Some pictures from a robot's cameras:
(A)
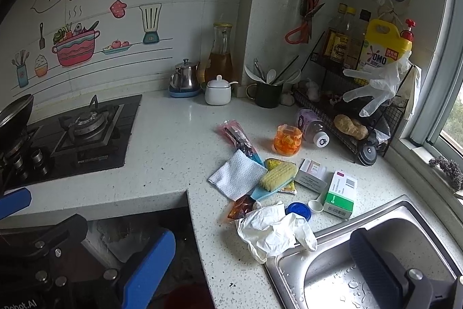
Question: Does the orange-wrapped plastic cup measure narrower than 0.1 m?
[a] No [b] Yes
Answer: b

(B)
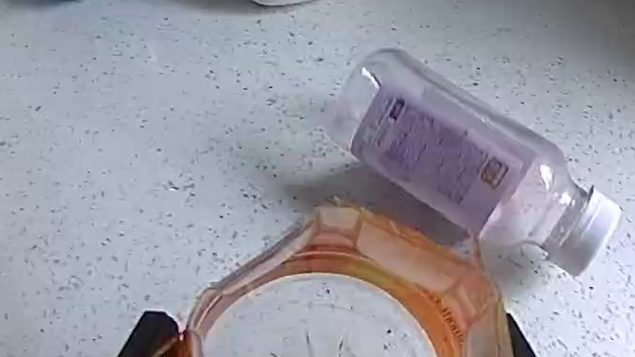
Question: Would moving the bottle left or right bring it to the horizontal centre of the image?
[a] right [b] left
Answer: b

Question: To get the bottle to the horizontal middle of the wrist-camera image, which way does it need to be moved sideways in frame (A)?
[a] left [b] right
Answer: a

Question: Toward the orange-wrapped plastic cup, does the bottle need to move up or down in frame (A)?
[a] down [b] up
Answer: a

